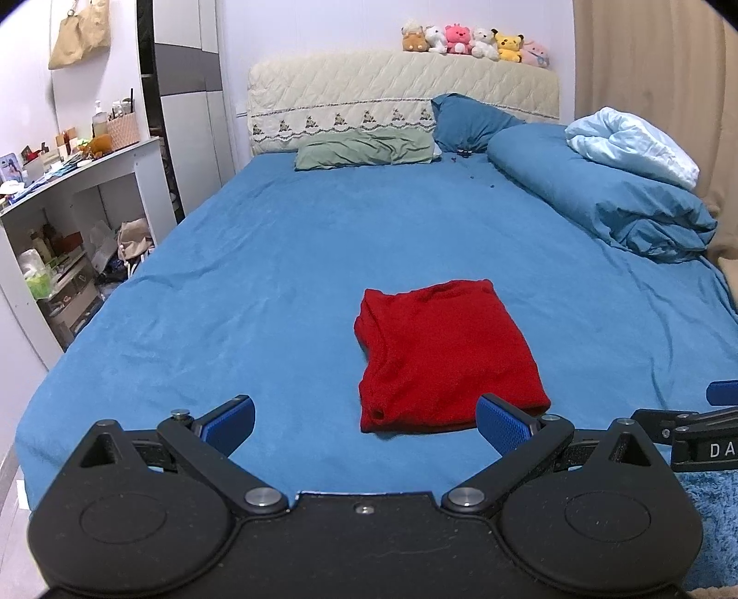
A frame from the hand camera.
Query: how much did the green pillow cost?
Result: i can't tell its price from a photo.
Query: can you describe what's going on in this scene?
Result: it's a bedroom with a big bed, and a folded cloth item is lying on the sheet in front of the gripper. there are pillows and bunched-up bedding toward the far end, with a row of plush toys along the top of the headboard. a cluttered white desk stands to the left and a beige curtain hangs on the right.
Query: What distance is the blue bed sheet located at x=286, y=276 from the camera at in cm? Digits only.
Result: 66.9
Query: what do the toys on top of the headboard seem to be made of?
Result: soft plush fabric
Query: Could you check which is nearer to the camera, the rolled blue duvet located at x=613, y=202 or the red garment located at x=442, y=355?
Result: red garment
Query: Length of the straight line joining the blue bed sheet located at x=286, y=276 and the red garment located at x=442, y=355 in cm? Digits only.
Result: 37.1
